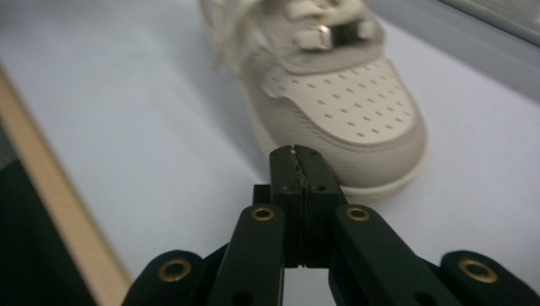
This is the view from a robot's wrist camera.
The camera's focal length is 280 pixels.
Operator: Please give distance of pixel (389,235) from the grey perforated toe cap @ (357,101). (in mm) No need to be exact.
Robot: 58mm
Operator: What is the depth value of the grey perforated toe cap @ (357,101)? (in mm) No need to be exact.
Robot: 105mm
Operator: Which is more close to camera, pixel (431,254) or pixel (37,59)?
Robot: pixel (431,254)
Operator: Which would the camera see as farther away: pixel (292,209) or pixel (43,277)?
Robot: pixel (43,277)
